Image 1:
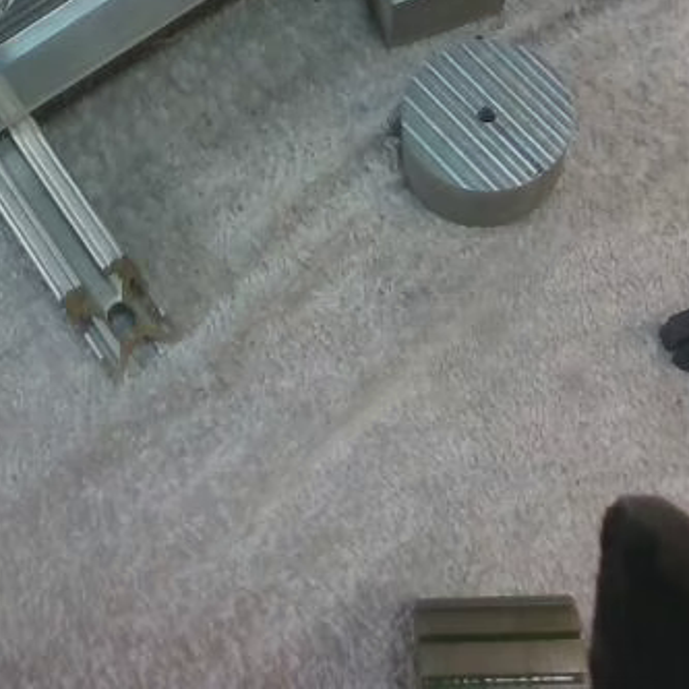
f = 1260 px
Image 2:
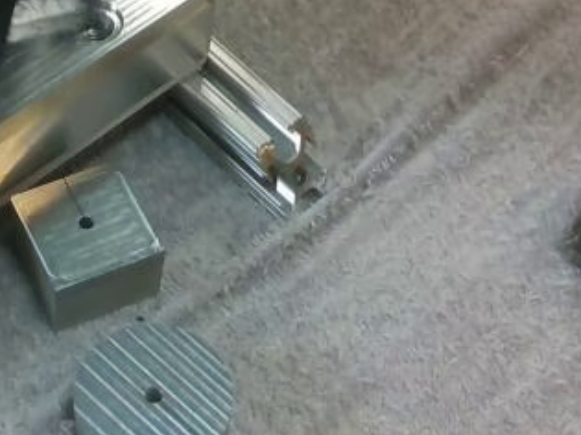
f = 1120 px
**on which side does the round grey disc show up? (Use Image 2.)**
Left

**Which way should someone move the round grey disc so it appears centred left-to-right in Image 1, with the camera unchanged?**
Left

